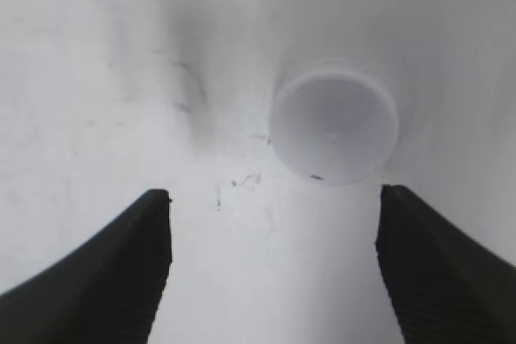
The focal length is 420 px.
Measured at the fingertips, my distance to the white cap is 3.3 centimeters.
